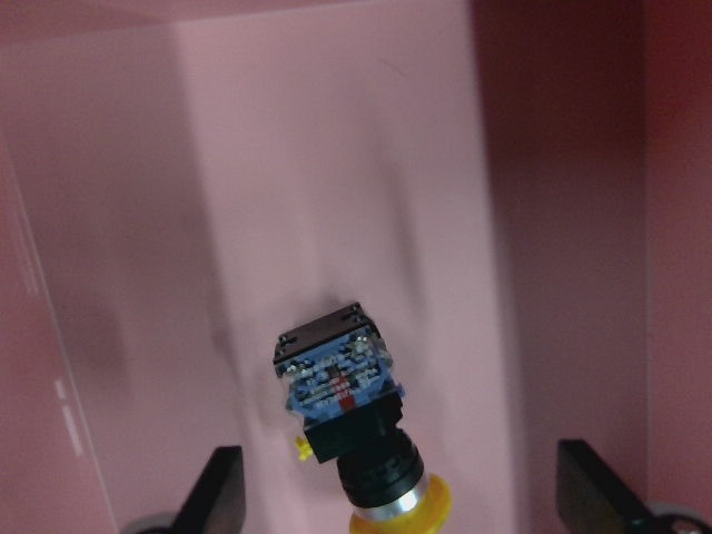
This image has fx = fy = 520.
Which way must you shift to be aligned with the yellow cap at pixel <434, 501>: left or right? Right.
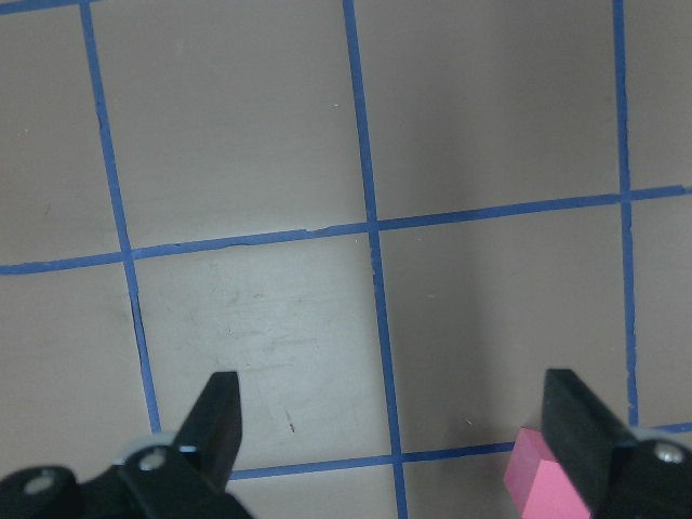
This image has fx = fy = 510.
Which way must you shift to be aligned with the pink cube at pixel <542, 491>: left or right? Right.
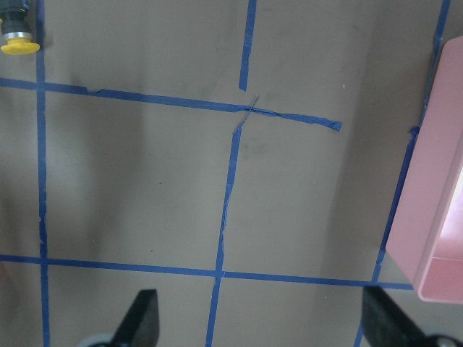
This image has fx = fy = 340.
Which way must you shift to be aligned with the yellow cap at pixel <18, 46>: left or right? Left.
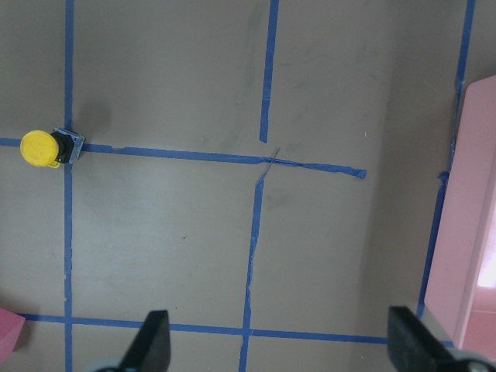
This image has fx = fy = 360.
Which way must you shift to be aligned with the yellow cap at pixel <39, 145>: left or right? Left.
